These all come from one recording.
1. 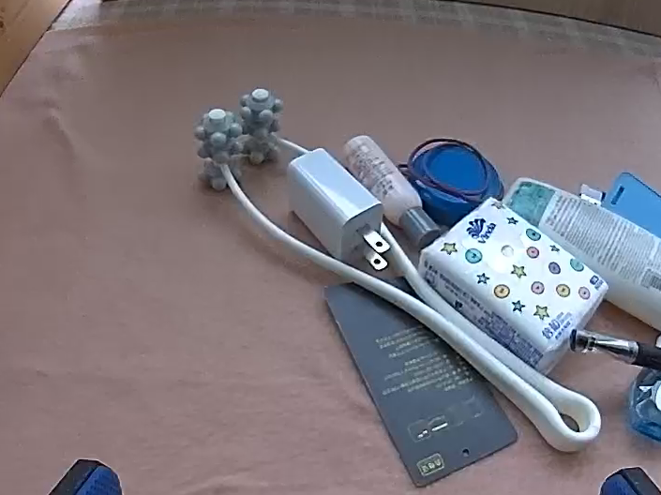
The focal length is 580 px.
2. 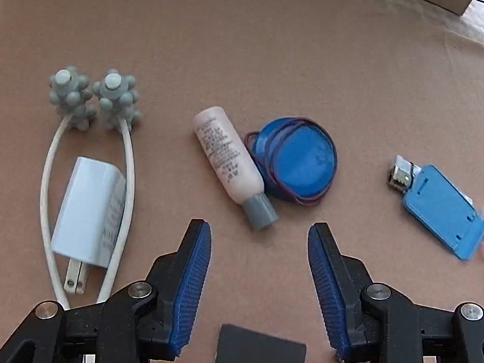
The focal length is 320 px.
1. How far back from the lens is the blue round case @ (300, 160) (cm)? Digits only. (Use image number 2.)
18.3
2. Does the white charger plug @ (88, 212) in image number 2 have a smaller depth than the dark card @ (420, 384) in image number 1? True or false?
True.
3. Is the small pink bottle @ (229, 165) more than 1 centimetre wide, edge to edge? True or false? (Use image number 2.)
True.
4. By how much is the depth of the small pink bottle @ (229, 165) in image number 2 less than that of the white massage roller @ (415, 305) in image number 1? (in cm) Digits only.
9.1
